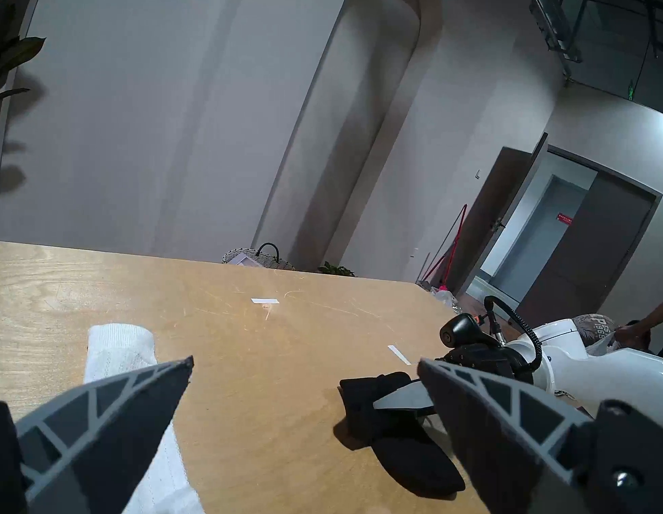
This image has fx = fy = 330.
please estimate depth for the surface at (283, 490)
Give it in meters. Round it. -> ~0.2 m
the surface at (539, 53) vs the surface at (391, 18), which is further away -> the surface at (539, 53)
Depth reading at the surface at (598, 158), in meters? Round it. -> ~3.5 m
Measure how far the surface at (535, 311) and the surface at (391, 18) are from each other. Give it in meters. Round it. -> ~3.6 m
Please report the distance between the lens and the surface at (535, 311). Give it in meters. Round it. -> ~3.9 m
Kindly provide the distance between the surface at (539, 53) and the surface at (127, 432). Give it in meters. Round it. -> ~4.5 m
